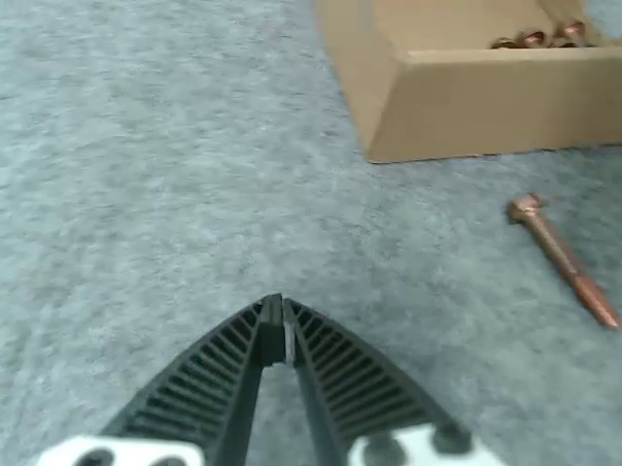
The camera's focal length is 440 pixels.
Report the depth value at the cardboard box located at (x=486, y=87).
Looks like 207 mm.

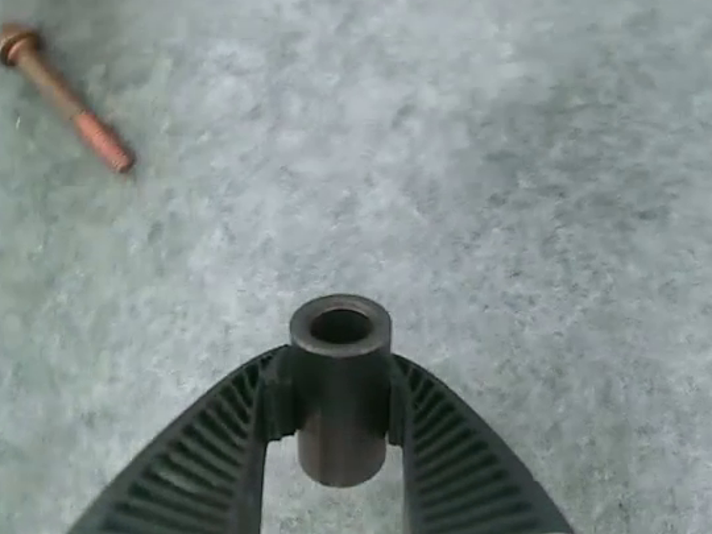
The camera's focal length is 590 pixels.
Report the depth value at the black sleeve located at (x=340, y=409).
Looks like 118 mm.

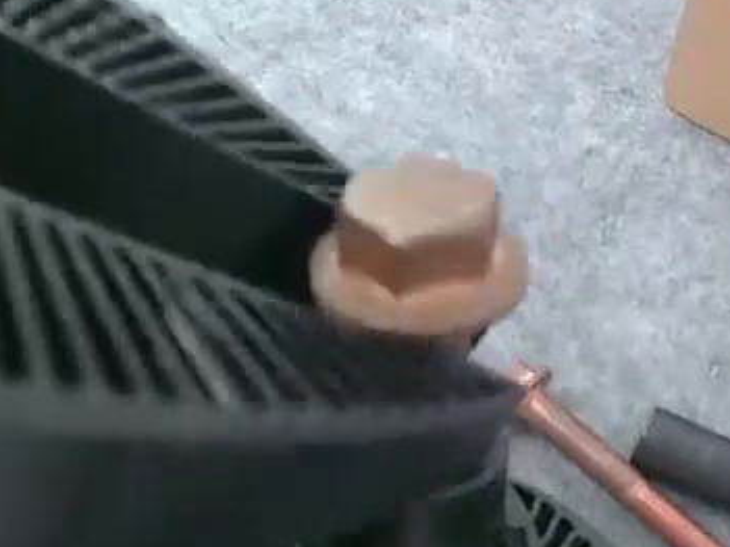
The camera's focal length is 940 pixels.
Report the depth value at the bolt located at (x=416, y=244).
Looks like 75 mm.

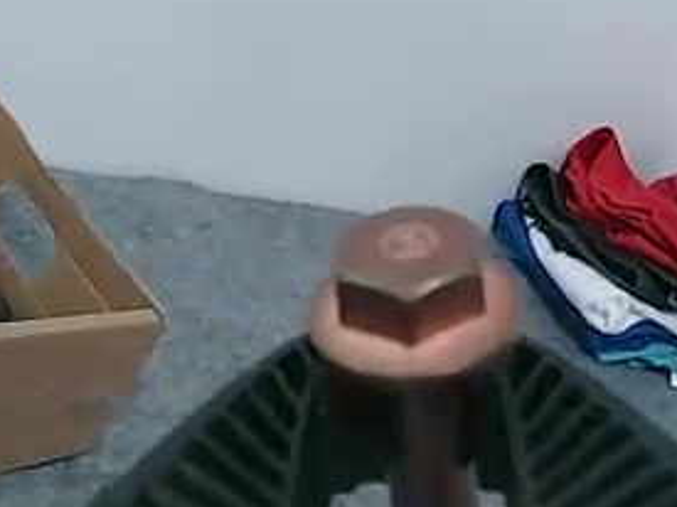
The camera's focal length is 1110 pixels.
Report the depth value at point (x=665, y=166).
Looks like 869 mm.

